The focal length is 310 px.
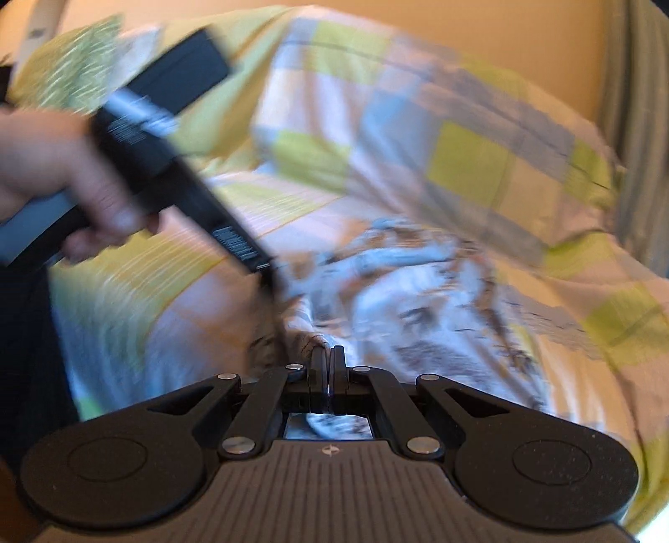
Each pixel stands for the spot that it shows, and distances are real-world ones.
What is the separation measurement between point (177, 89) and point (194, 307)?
17.3 centimetres

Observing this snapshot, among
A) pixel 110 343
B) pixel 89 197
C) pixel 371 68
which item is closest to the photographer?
pixel 89 197

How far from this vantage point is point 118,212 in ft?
0.477

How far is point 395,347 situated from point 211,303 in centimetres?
15.8

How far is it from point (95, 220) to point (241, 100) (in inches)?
26.45

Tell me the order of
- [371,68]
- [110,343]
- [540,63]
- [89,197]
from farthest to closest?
[540,63] > [371,68] > [110,343] > [89,197]

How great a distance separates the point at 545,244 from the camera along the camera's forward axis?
61.1 centimetres

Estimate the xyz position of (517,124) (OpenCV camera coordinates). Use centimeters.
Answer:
(41.0, -35.6, 53.8)

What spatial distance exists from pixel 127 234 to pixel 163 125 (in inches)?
2.74

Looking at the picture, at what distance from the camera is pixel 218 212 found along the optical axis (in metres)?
0.171

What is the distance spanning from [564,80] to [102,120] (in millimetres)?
1157

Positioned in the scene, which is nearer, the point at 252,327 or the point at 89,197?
the point at 89,197

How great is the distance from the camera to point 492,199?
0.607m

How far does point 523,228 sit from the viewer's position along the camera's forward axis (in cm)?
61.4

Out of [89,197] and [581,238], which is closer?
[89,197]

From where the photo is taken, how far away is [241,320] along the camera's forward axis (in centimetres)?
25.0

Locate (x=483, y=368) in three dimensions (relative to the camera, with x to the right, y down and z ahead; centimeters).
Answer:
(13.7, 7.6, 25.3)

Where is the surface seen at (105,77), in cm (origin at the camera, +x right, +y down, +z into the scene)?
(-58.2, -53.2, 50.4)

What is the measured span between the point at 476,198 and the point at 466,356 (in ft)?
1.571

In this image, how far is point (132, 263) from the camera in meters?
0.268

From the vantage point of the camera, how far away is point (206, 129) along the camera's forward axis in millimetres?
717

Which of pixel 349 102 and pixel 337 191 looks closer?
pixel 349 102

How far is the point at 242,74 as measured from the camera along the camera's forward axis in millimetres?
616
